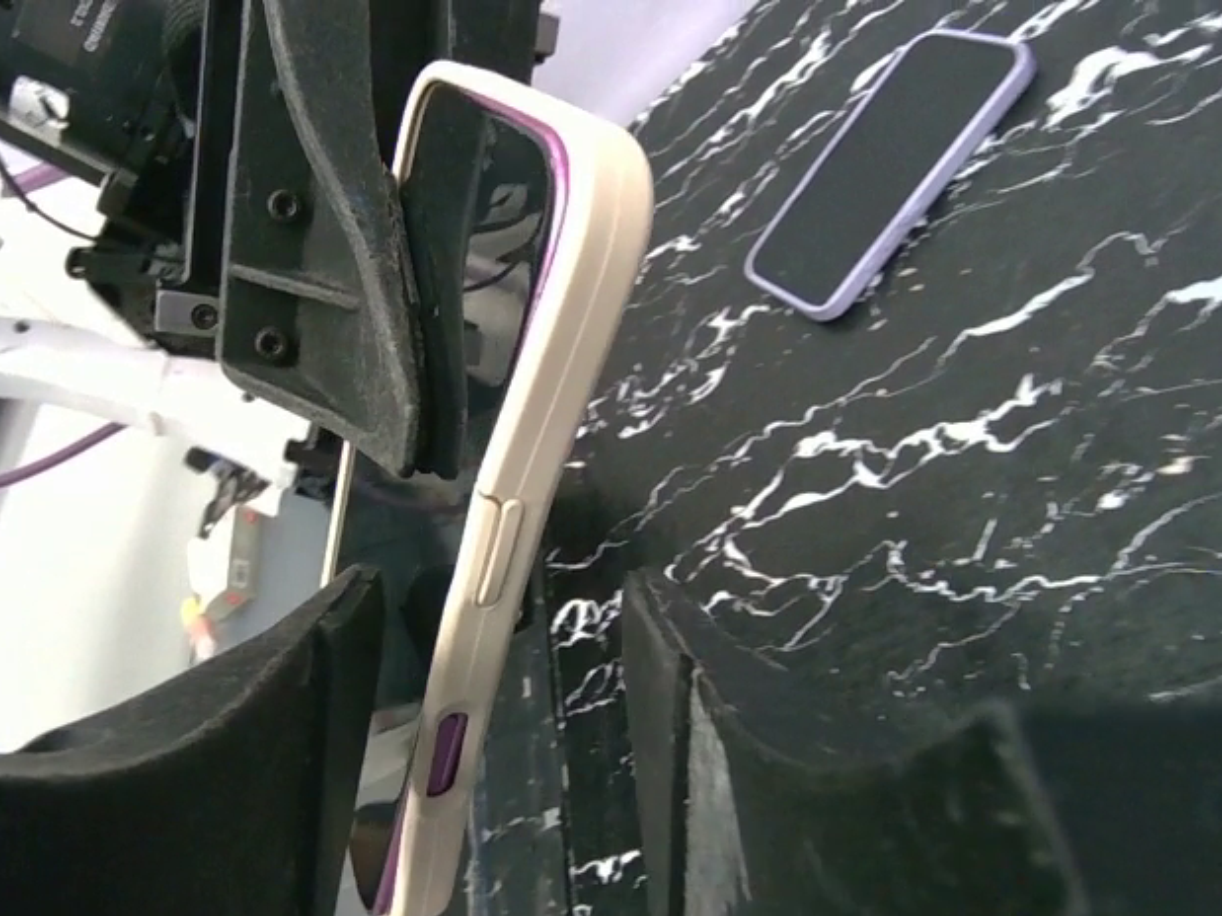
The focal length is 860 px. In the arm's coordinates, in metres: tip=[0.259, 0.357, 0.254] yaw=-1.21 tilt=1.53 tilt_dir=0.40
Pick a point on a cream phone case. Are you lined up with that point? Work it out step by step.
Cream phone case: pixel (597, 162)
Going straight down, the gripper lands at: (1038, 822)
Offset right in the image ≈ 0.062 m (measured parallel to the ground, though from here the point appears left of the landing spot)
Offset up in the image ≈ 0.014 m
Image right, in the arm's axes = (cos(yaw), sin(yaw)) = (cos(-1.21), sin(-1.21)) = (0.353, -0.936)
Image up, in the arm's axes = (-sin(yaw), cos(yaw)) = (0.936, 0.353)
Move = offset right × image right + offset up × image up = 0.062 × (0.353, -0.936) + 0.014 × (0.936, 0.353) = (0.035, -0.053) m
Goal = tip + move = (0.259, 0.357) + (0.035, -0.053) = (0.294, 0.304) m
Length of the move = √(0.035² + (-0.053)²) = 0.064 m
Lined up (within 0.02 m)? 0.064 ≥ 0.02, so no
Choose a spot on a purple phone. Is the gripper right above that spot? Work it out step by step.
Purple phone: pixel (952, 79)
Going straight down, the gripper lands at: (1038, 822)
Offset right in the image ≈ 0.084 m (measured parallel to the ground, though from here the point appears left of the landing spot)
Offset up in the image ≈ 0.321 m
Image right, in the arm's axes = (cos(yaw), sin(yaw)) = (cos(-1.21), sin(-1.21)) = (0.353, -0.936)
Image up, in the arm's axes = (-sin(yaw), cos(yaw)) = (0.936, 0.353)
Move = offset right × image right + offset up × image up = 0.084 × (0.353, -0.936) + 0.321 × (0.936, 0.353) = (0.330, 0.035) m
Goal = tip + move = (0.259, 0.357) + (0.330, 0.035) = (0.589, 0.392) m
Length of the move = √(0.330² + 0.035²) = 0.332 m
Lined up (within 0.02 m)? 0.332 ≥ 0.02, so no
